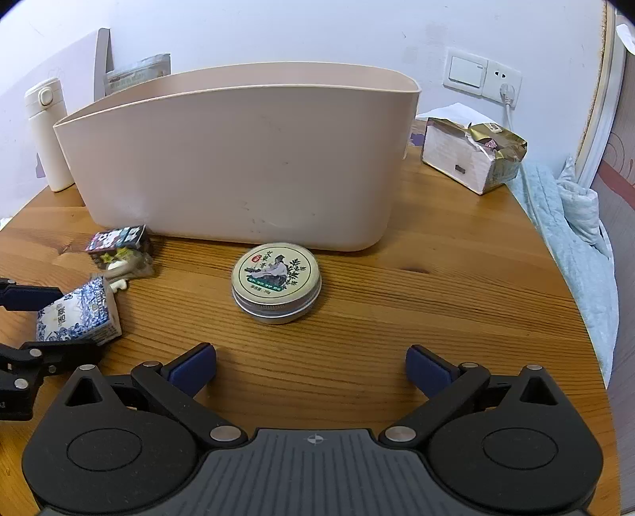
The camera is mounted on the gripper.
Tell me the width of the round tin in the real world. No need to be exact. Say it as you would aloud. fifty-two millimetres
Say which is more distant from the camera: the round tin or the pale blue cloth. the pale blue cloth
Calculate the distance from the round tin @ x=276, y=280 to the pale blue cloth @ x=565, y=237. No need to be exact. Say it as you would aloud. four hundred eighteen millimetres
